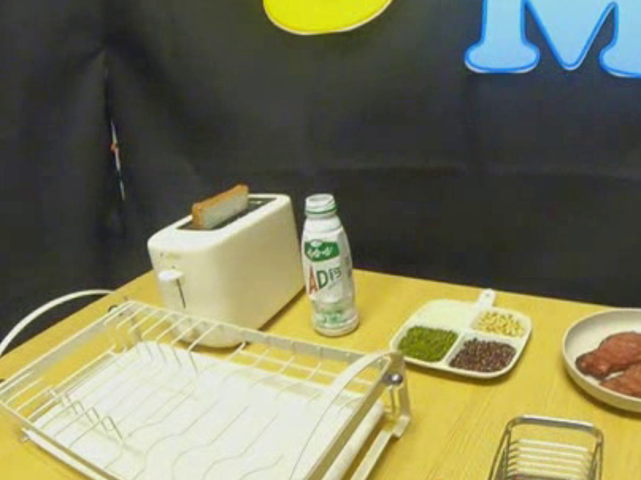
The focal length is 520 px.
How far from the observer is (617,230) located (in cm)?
65.0

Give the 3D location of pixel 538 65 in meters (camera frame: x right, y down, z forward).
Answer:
(0.279, -0.283, 0.632)

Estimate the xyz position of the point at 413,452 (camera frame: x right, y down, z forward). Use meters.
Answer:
(0.074, 0.218, 0.425)

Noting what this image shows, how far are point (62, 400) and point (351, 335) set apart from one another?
0.39m

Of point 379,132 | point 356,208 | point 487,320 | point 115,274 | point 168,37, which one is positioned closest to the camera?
point 487,320

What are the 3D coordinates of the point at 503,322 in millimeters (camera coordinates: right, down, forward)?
(224, 117, 607)

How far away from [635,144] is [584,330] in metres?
0.30

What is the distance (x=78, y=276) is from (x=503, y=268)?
934 mm

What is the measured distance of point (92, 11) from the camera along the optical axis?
977 millimetres

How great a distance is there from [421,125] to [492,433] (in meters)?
0.52

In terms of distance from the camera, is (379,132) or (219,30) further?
(219,30)

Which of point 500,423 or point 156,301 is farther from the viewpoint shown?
point 156,301

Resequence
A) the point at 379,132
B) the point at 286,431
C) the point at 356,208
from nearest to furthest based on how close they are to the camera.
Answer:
1. the point at 286,431
2. the point at 379,132
3. the point at 356,208

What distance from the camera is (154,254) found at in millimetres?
622

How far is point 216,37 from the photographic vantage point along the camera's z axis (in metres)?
0.88

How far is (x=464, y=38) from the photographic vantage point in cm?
67.1

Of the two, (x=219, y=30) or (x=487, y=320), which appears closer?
(x=487, y=320)

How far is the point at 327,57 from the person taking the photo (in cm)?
78.6

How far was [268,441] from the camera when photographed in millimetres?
457

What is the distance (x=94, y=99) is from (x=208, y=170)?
368 millimetres

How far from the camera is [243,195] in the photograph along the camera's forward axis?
2.405 ft

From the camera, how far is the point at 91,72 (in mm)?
1018

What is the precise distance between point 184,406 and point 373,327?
27.1 centimetres
